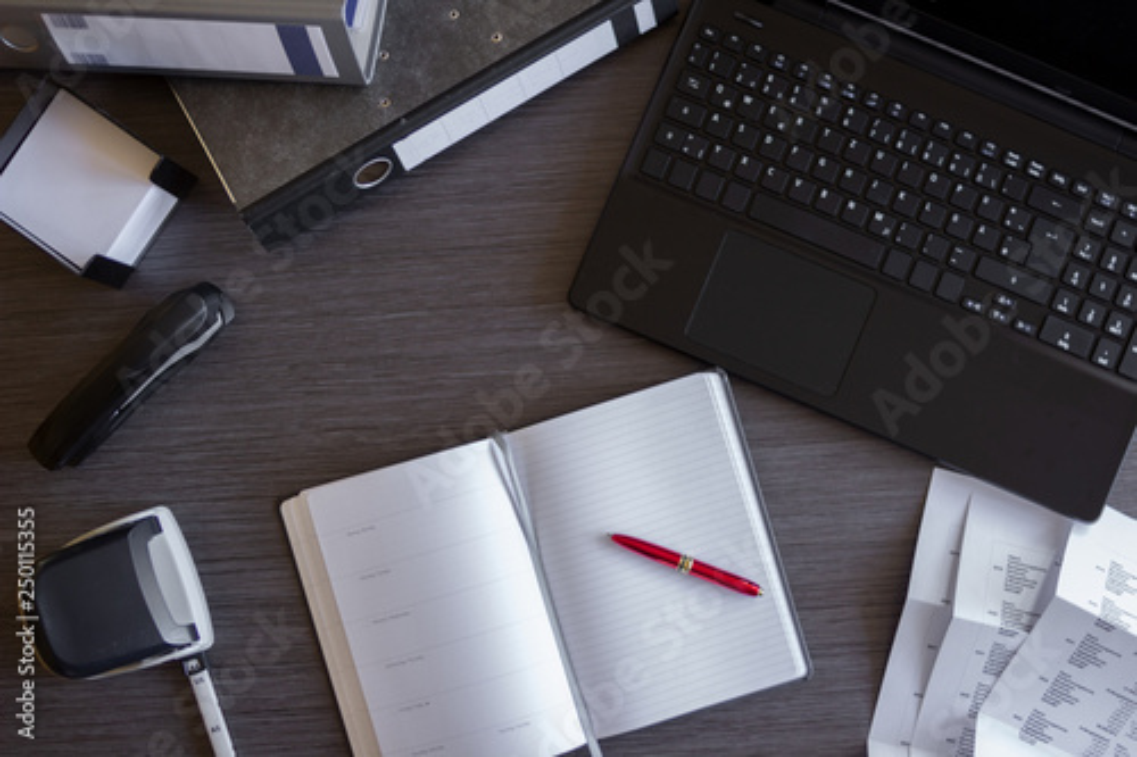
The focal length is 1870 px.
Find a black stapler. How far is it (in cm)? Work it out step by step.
Position in the image: (130, 373)
Edge pixels: (39, 460), (219, 289)
Apparent size = √((219 − 39)² + (460 − 289)²) = 248 px
Actual size ≈ 16.1 cm
Distance = focal length × actual size / apparent size = 1870 × 16.1 / 248 = 121.4 cm
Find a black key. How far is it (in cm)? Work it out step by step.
Position in the image: (817, 230)
Edge pixels: (753, 203), (883, 258)
Apparent size = √((883 − 753)² + (258 − 203)²) = 141 px
Actual size ≈ 9.3 cm
Distance = focal length × actual size / apparent size = 1870 × 9.3 / 141 = 123.3 cm
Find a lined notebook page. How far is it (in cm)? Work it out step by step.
Position in the image: (637, 596)
Edge pixels: (615, 401), (696, 705)
Apparent size = √((696 − 615)² + (705 − 401)²) = 315 px
Actual size ≈ 20.6 cm
Distance = focal length × actual size / apparent size = 1870 × 20.6 / 315 = 122.3 cm
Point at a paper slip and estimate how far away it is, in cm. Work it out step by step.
Position in the image: (963, 612)
Edge pixels: (910, 753), (1008, 496)
Apparent size = √((1008 − 910)² + (753 − 496)²) = 275 px
Actual size ≈ 17.9 cm
Distance = focal length × actual size / apparent size = 1870 × 17.9 / 275 = 121.7 cm
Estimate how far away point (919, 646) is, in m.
1.215
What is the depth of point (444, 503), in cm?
122.0
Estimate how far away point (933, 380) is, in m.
1.218
